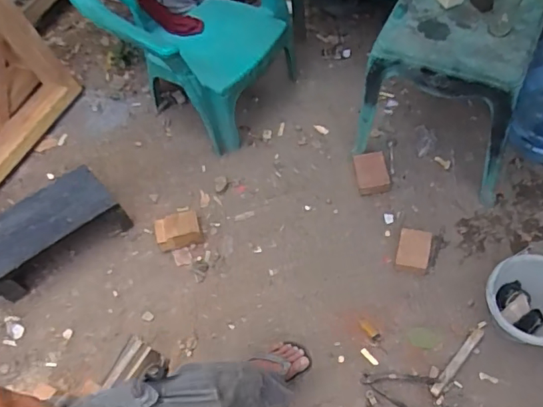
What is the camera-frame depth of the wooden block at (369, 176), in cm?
161.8
